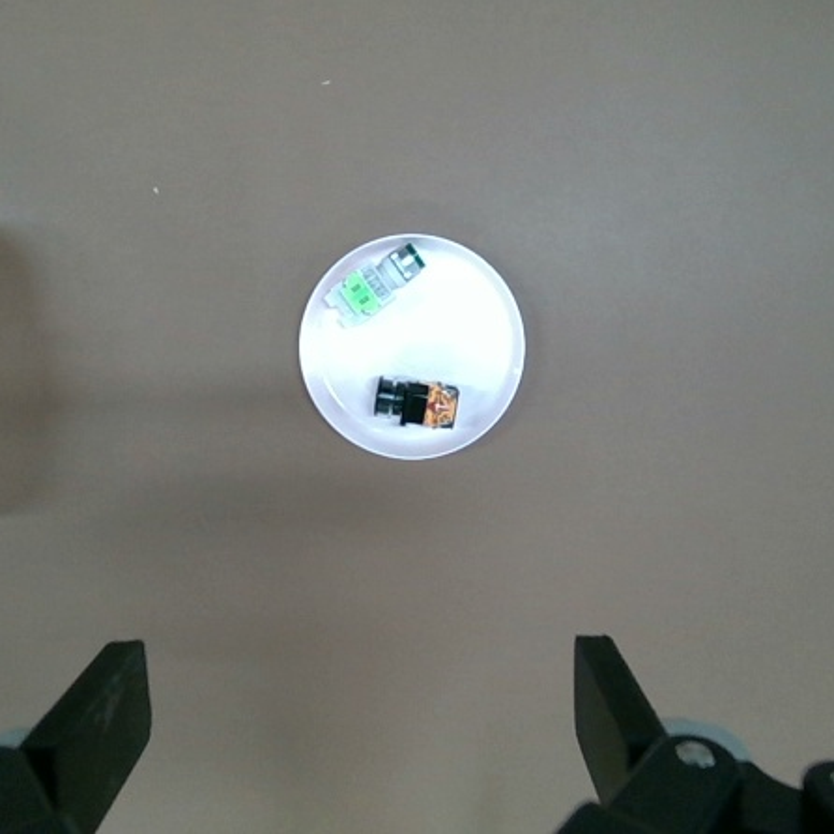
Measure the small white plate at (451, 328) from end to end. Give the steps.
True size ≈ 18.4 cm
Edge pixels: (332, 426), (491, 267)
Size in pixels = √((491 − 332)² + (426 − 267)²) = 225 px
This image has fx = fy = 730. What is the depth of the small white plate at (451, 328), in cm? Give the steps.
Depth = focal length × true size / size in pixels = 730 × 18.4 / 225 = 59.7 cm
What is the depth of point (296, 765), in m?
0.660
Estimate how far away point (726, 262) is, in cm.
58.9
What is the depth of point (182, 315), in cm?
61.5
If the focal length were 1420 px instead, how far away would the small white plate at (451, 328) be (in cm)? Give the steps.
Depth = focal length × true size / size in pixels = 1420 × 18.4 / 225 = 116.1 cm
